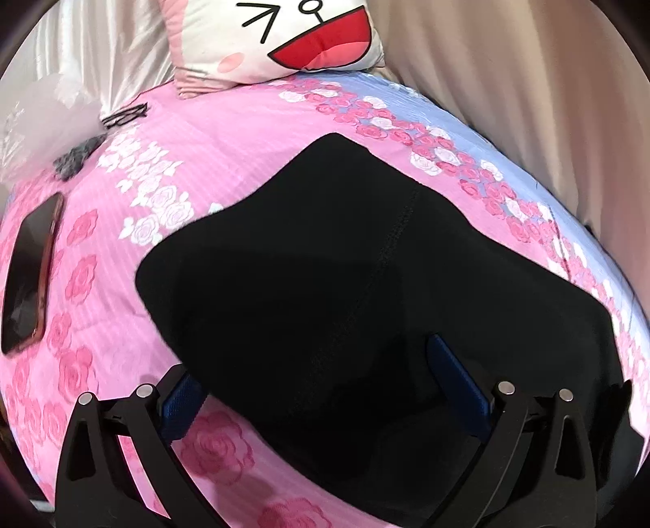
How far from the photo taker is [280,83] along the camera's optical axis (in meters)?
0.306

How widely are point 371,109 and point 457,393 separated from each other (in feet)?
1.091

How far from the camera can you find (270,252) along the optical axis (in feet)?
0.412

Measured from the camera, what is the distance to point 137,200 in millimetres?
151

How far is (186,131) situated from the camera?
0.208 meters

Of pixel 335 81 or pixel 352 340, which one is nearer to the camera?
pixel 352 340

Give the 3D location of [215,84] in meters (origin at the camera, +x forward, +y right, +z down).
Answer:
(0.272, -0.159, -0.266)

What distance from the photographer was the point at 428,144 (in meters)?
0.256

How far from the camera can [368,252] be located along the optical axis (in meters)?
0.134

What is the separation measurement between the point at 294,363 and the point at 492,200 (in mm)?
255

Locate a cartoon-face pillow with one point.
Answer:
(284,36)

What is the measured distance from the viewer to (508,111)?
0.779 ft

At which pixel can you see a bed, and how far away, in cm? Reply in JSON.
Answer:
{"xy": [252, 134], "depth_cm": 21.2}

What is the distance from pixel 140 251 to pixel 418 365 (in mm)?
177

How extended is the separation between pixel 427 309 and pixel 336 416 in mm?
73

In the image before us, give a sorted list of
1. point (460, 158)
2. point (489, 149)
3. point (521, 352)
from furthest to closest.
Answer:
point (489, 149) → point (460, 158) → point (521, 352)

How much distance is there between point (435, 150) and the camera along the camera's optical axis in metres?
0.251

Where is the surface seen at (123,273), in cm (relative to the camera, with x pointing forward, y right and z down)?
(11.9, -12.6, 0.6)

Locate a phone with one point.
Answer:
(30, 272)

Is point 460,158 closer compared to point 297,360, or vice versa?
point 297,360
